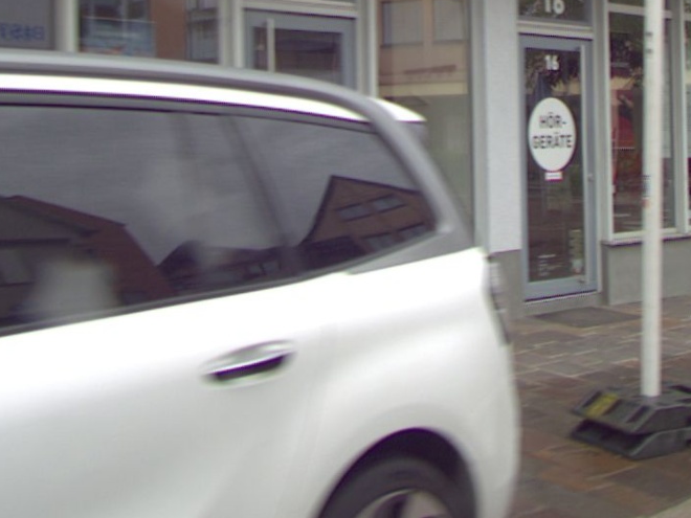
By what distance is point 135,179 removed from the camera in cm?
238

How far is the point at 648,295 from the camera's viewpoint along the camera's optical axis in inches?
377

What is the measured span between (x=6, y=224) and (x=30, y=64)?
1.48 m

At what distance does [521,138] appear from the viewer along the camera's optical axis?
8494 millimetres

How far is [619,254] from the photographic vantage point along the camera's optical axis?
9275 millimetres

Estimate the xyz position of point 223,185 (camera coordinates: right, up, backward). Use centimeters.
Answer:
(-31, 18, -260)

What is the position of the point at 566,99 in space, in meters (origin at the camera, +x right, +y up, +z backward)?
(1.90, 1.32, -8.89)

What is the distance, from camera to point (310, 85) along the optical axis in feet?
9.18

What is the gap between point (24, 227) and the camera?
11.4 ft

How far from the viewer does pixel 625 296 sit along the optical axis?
9.32 meters

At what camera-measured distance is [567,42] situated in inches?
348

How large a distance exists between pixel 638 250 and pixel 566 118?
1392mm

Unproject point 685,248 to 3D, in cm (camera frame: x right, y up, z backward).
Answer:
(319, 11, -993)

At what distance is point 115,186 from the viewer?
7.39 ft
